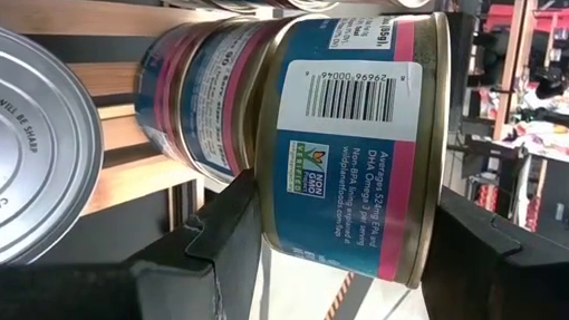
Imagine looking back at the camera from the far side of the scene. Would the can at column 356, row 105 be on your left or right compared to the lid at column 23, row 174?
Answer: left
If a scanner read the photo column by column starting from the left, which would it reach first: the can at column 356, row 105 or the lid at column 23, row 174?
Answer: the lid
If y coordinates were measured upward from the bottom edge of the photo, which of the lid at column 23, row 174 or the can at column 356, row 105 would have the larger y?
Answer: the can
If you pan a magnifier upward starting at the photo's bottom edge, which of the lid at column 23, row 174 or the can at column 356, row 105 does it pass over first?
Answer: the lid
